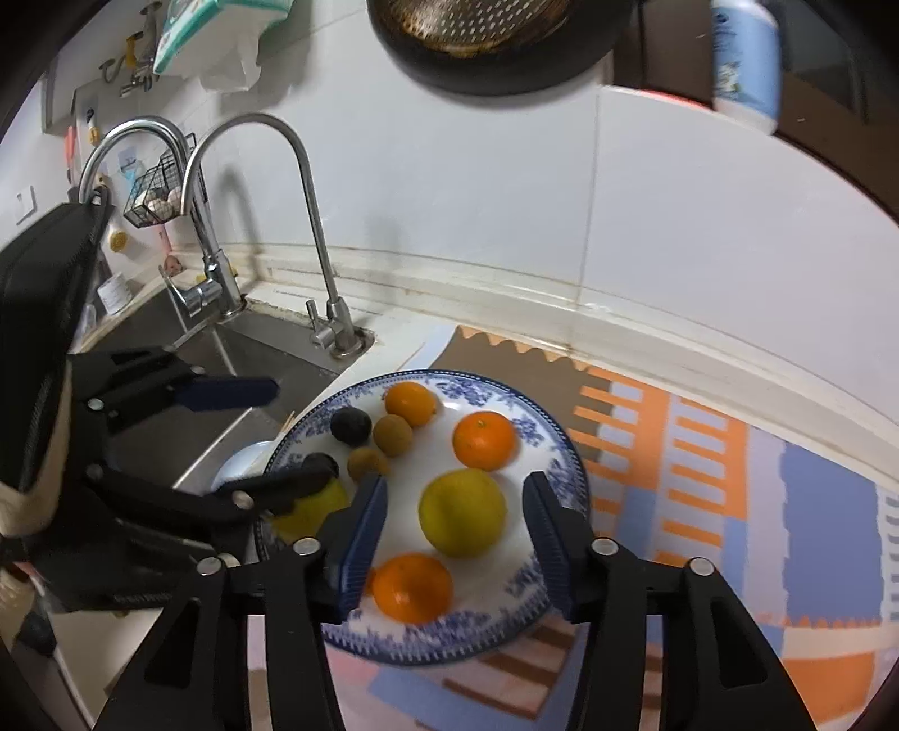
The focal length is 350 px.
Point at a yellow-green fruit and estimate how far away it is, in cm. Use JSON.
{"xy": [461, 512], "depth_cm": 16.2}
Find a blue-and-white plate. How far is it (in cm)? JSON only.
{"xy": [562, 450], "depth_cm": 22.0}
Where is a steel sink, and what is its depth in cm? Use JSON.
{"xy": [186, 349], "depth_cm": 40.6}
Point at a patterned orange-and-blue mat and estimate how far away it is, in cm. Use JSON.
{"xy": [730, 478], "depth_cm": 20.0}
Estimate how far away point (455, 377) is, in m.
0.277
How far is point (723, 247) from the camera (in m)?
0.196
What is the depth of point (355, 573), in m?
0.076
